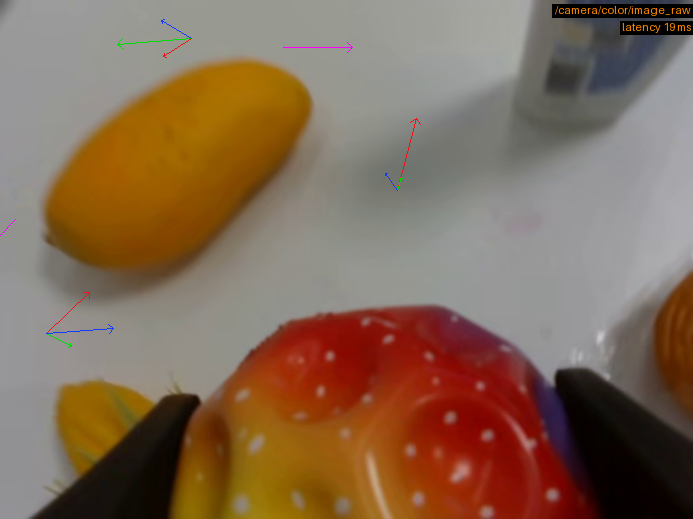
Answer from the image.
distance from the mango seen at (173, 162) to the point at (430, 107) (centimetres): 12.1
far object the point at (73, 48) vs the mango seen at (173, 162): point at (73, 48)
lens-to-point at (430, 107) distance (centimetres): 30.2
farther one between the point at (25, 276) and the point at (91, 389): point at (25, 276)
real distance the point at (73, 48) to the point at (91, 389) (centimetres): 19.4
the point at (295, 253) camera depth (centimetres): 28.4
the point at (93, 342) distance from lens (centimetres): 28.3
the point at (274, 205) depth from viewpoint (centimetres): 29.5
